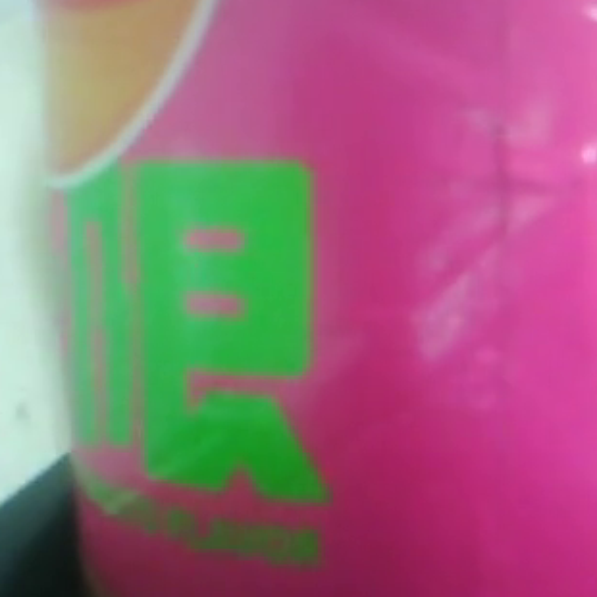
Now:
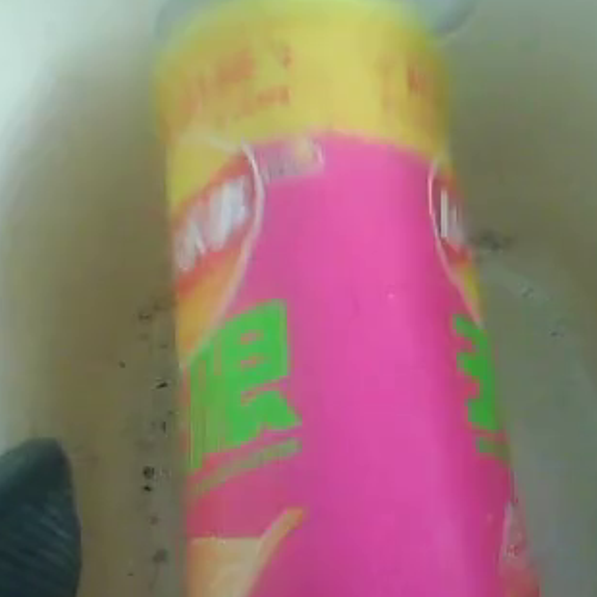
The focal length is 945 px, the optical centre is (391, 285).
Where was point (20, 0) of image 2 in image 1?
[22, 67]
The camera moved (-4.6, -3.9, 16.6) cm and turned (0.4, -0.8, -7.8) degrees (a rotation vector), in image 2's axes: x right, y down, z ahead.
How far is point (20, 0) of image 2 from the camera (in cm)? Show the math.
In image 1: (22, 67)
Lens distortion: small
Corrected for the turn = (22, 67) rotated by (-0.4, 0.8, 7.8) degrees = (70, 28)
Disparity in x = 70 - 20 = 50 px
Pixels from centre = 70 - 391 = -321 px
Depth = (focal length * move right - pixels from centre * move ahead) / disparity = (945 * (-4.6) - (-321) * 16.6) / 50 = (-4347 - (-5328.6)) / 50 = 981.6 / 50 = 19.6 cm
